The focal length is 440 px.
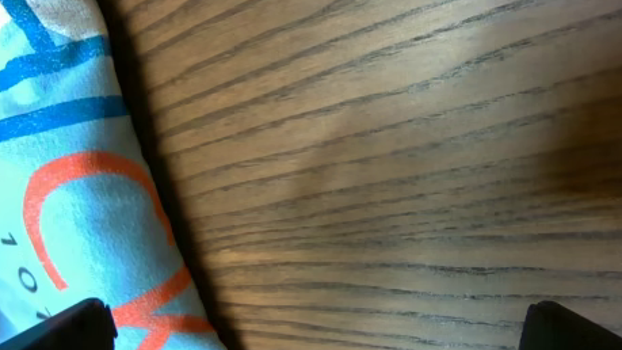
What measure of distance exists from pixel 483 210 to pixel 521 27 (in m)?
0.052

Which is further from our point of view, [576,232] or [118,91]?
[118,91]

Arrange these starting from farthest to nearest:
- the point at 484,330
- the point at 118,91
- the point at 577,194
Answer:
the point at 118,91
the point at 484,330
the point at 577,194

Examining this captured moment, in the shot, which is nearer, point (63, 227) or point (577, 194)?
point (577, 194)

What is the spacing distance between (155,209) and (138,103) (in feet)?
0.141

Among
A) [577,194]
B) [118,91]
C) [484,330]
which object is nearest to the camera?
[577,194]

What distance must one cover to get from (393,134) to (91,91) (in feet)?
0.334

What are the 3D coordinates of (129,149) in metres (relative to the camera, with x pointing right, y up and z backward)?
(-0.065, 0.009, -0.158)

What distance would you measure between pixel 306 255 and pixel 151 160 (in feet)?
0.244

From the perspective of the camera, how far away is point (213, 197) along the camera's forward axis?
17.0 cm

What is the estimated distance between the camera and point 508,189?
0.125 meters

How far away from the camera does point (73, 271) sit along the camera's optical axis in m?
0.150

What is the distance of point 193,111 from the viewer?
16.3 centimetres

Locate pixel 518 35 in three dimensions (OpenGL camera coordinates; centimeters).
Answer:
(5.4, 3.6, -11.3)

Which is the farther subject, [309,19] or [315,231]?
[315,231]

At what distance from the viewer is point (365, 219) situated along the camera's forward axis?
5.74 inches

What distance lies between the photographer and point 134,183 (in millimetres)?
156

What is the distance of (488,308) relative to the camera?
0.137m

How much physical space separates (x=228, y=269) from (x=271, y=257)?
0.022 m

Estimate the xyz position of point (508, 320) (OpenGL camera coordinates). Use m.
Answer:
(0.061, -0.045, -0.135)

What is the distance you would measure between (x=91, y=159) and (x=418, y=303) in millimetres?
118

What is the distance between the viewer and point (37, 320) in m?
0.176

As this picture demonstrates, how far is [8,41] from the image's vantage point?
0.141 meters
